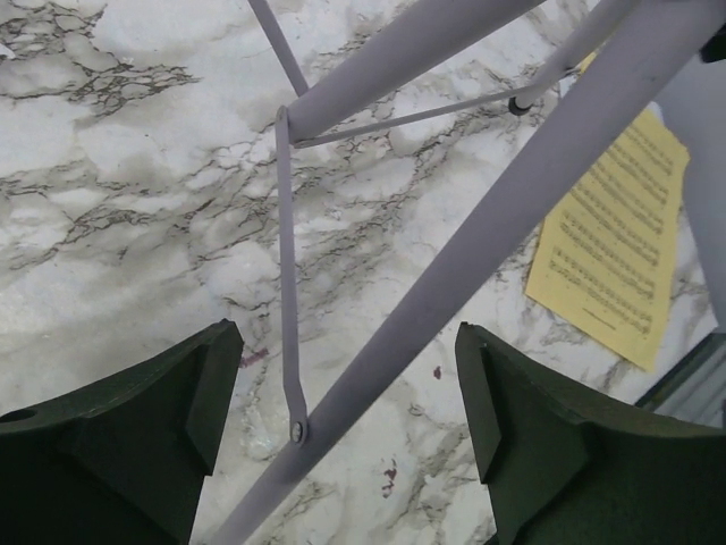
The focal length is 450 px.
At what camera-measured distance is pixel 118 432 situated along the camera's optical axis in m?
0.079

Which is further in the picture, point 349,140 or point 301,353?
point 349,140

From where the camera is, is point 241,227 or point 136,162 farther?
point 241,227

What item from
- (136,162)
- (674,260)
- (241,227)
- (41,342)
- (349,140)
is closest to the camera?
(41,342)

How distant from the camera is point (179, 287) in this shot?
0.251 metres

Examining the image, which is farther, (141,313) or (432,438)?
(432,438)

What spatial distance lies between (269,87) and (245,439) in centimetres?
22.2

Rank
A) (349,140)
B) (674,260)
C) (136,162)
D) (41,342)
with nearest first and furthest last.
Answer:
(41,342), (136,162), (349,140), (674,260)

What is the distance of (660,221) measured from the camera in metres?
0.521

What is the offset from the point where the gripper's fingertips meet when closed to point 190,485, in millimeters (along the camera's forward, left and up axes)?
(-38, 38, -33)

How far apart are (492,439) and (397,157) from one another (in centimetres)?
26.1

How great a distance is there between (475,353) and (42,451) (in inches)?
4.06

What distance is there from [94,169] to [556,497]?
257 mm

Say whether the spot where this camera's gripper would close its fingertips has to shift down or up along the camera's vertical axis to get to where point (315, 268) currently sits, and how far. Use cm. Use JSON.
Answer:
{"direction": "up", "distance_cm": 2.5}

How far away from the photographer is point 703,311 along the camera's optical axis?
0.564 metres

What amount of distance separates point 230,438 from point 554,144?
23.8cm

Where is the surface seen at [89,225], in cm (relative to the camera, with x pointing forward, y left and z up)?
(23.1, 14.6, 2.8)

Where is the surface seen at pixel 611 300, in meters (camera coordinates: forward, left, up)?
(0.456, -0.253, -0.023)

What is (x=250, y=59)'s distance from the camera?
286 millimetres

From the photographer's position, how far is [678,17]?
0.238 feet

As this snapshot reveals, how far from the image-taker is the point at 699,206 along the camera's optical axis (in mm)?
570

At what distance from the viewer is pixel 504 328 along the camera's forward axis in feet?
1.241

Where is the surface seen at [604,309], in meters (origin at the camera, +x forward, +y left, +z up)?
(0.448, -0.240, -0.032)

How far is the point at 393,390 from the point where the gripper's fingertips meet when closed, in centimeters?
17.9

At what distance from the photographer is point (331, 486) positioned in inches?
11.25

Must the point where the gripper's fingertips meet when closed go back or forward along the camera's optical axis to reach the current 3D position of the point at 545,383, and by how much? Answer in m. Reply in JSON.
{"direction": "back", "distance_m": 0.056}

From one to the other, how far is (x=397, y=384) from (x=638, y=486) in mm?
269
